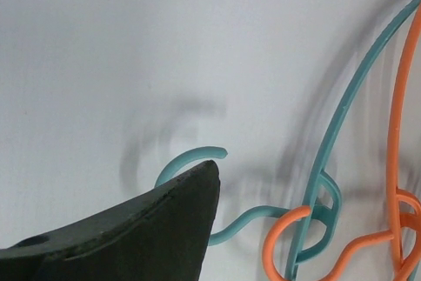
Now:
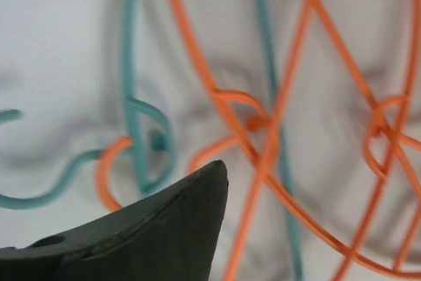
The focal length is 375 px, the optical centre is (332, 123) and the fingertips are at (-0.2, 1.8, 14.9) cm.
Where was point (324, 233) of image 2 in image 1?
out of view
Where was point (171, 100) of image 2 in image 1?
[340, 174]
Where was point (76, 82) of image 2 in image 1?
[269, 130]
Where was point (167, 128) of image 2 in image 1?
[334, 203]
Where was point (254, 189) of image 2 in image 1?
out of view
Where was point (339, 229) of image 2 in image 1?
out of view
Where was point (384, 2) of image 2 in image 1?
out of view
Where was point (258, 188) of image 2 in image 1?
out of view
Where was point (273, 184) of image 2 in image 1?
out of view
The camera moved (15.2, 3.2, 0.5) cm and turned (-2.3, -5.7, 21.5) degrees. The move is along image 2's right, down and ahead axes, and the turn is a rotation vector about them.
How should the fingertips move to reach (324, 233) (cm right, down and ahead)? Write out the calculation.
Match in image 1: out of view, so can't triangulate
Depth by eye ≈ 27.1 cm
Right of the camera = (x - centre x) · depth / focal length = (324 - 332) · 27.1 / 375 = -0.6 cm
Down from the camera = (y - centre y) · depth / focal length = (233 - 123) · 27.1 / 375 = 7.9 cm
Offset = (right, down, depth) - fingertips = (-0.6, 7.9, 27.1) - (-0.2, 1.8, 14.9) = (-0.4, 6.1, 12.2) cm
Between the fingers? no
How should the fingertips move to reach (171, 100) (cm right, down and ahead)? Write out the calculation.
Match in image 1: (340, 174)
Lens distortion: small
Without the rotation = (340, 174) rotated by (2.3, 5.7, -21.5) degrees = (392, 146)
Disparity in x = 392 - 171 = 221 px
Pixels from centre = 392 - 332 = 60 px
Depth = (focal length · move right - pixels from centre · move ahead) / disparity = (375 · 15.2 - 60 · 0.5) / 221 = (5700 - 30) / 221 = 5670 / 221 = 25.7 cm
Right of the camera = (x - centre x) · depth / focal length = (171 - 332) · 25.7 / 375 = -11.0 cm
Down from the camera = (y - centre y) · depth / focal length = (100 - 123) · 25.7 / 375 = -1.6 cm
Offset = (right, down, depth) - fingertips = (-11.0, -1.6, 25.7) - (-0.2, 1.8, 14.9) = (-10.8, -3.4, 10.8) cm
Between the fingers? no
